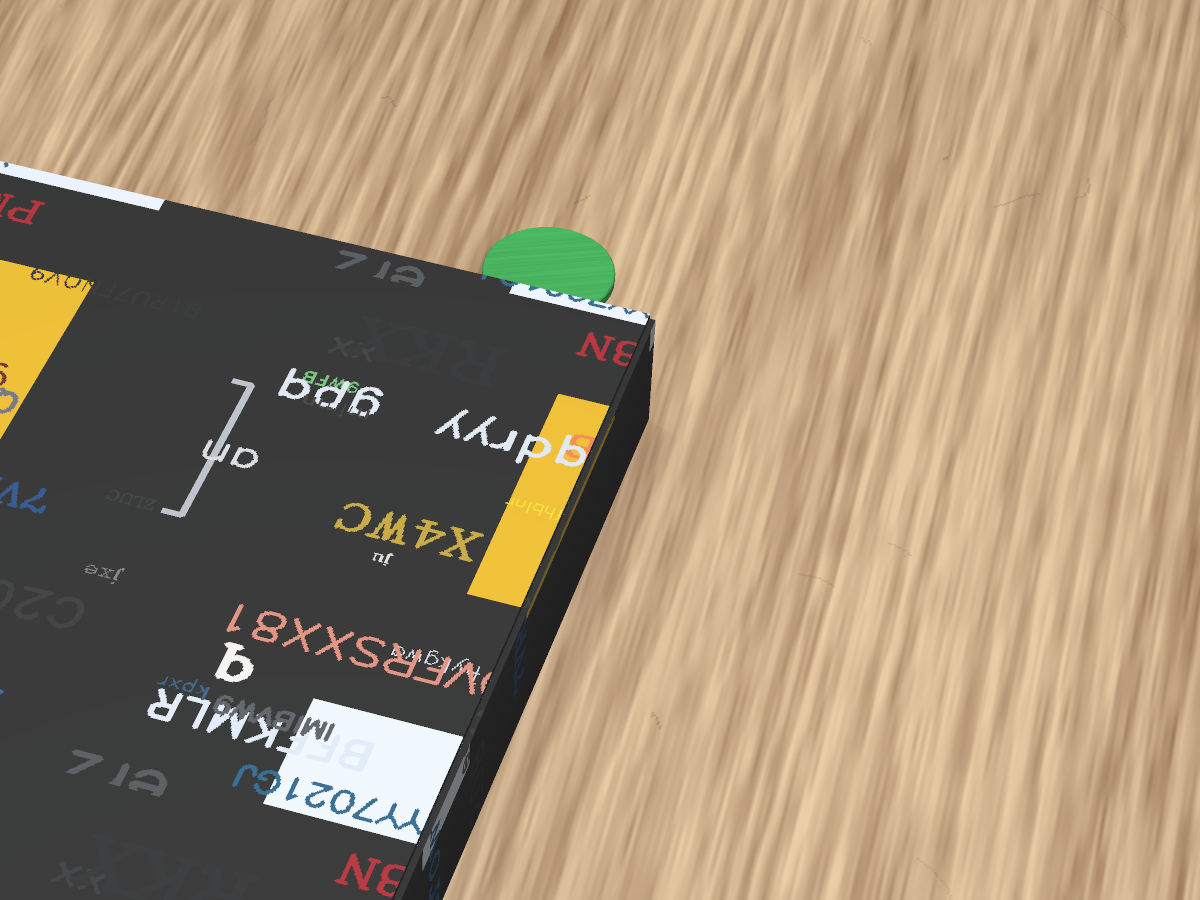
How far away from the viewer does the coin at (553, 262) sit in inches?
26.9

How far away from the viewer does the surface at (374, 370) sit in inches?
24.8

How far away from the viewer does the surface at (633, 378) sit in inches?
25.1

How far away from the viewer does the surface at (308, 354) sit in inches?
24.9

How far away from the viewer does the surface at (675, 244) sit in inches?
27.2

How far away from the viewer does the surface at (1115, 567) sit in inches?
25.2

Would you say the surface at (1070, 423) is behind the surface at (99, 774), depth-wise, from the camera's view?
yep

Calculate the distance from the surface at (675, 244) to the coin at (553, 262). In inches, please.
0.9

